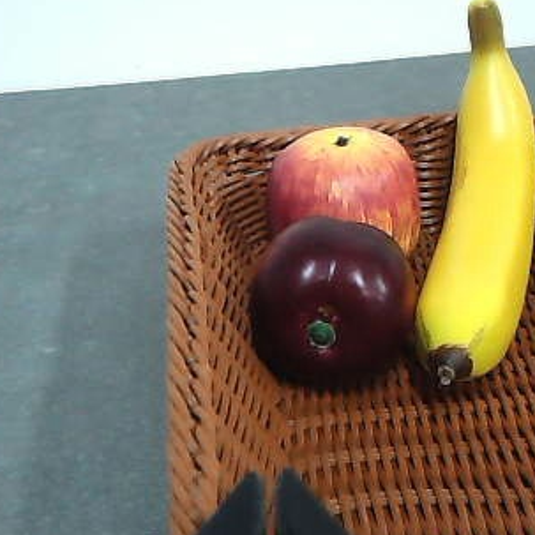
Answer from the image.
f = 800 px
Test: the dark red round fruit width greater than 1 inch?
A: Yes
B: No

A

Give the 3D distance separating the yellow banana at (472,297) and the dark red round fruit at (334,292).
A: 8.4 inches
B: 2.1 inches
C: 5.3 inches
D: 3.3 inches

B

